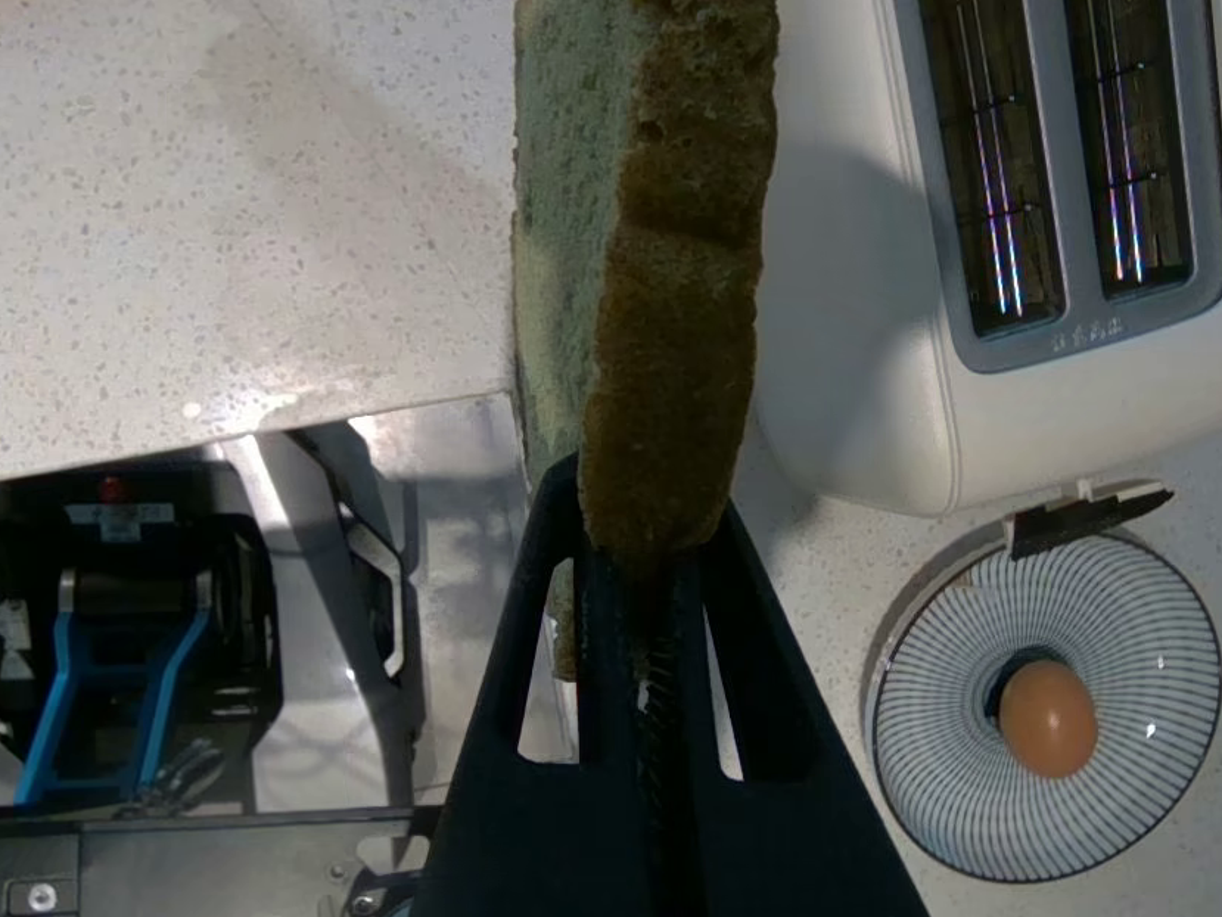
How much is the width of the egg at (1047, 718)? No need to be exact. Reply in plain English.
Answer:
Close to 5 cm.
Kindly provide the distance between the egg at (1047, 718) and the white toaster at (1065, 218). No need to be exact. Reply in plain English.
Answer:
Best guess: 28 cm.
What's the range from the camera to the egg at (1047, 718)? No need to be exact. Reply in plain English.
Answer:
Maybe 47 cm.
